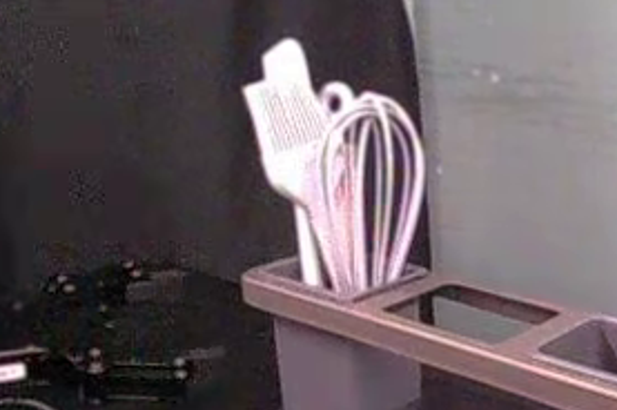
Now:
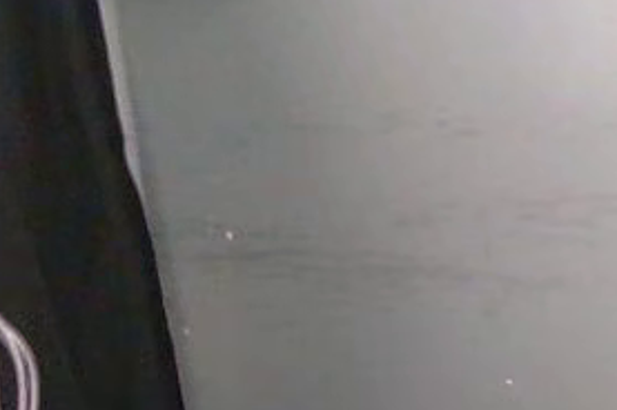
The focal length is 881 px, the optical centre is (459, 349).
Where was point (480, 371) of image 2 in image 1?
out of view
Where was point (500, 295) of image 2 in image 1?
out of view
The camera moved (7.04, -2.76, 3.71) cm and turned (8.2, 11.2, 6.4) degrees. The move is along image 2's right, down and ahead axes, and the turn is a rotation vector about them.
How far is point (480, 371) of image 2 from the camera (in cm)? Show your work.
Same point in image 1: out of view, so can't triangulate
Depth by eye ≈ 85.5 cm
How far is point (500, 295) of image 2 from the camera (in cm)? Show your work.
Same point in image 1: out of view, so can't triangulate
Depth by eye ≈ 82.1 cm
